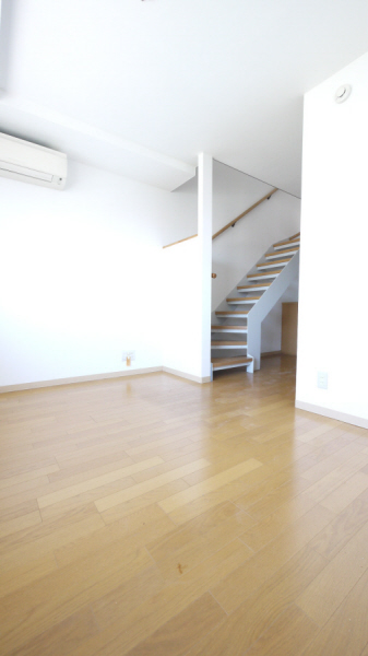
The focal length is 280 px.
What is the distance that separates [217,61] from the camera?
6.11 ft

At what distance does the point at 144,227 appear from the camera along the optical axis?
3.47 metres

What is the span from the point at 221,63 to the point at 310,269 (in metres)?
1.55

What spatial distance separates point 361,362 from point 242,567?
1538 millimetres

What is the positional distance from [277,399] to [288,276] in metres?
2.22

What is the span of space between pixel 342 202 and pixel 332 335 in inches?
36.9

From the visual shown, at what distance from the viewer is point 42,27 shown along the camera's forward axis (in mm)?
1659

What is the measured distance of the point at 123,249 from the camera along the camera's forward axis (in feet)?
10.9

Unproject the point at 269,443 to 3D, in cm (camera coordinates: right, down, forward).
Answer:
(50, 68, 164)

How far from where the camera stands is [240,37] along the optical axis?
1.70 m

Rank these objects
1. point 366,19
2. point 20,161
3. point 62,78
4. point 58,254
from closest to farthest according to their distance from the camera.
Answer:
point 366,19, point 62,78, point 20,161, point 58,254

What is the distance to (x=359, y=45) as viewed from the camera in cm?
175

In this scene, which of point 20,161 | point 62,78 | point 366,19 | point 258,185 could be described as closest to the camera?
point 366,19

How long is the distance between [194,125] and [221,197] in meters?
1.86

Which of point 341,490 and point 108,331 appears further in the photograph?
point 108,331

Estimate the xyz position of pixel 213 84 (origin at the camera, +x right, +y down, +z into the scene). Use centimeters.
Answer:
(22, -180, 204)

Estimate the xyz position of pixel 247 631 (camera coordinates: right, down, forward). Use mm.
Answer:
(154, 739, 675)

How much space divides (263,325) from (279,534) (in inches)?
161

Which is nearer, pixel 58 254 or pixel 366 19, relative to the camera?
pixel 366 19

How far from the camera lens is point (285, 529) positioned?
99 cm

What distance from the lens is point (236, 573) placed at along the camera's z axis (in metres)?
0.83

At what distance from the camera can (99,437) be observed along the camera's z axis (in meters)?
1.72

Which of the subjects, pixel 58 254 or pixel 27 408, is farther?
pixel 58 254
